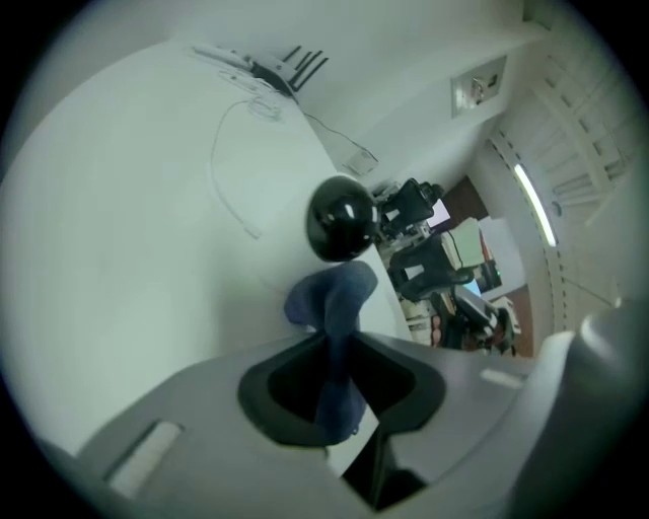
In the comparison between the surface at (442, 263) and the surface at (245, 345), the closer to the camera is the surface at (245, 345).
Along the camera's viewing axis, the surface at (254, 180) is 173 mm out.
The depth of the surface at (258, 134) is 214 mm.
The surface at (290, 152) sits 264 mm from the camera.
The surface at (254, 180) and the surface at (258, 134) sit about 133 mm from each other.
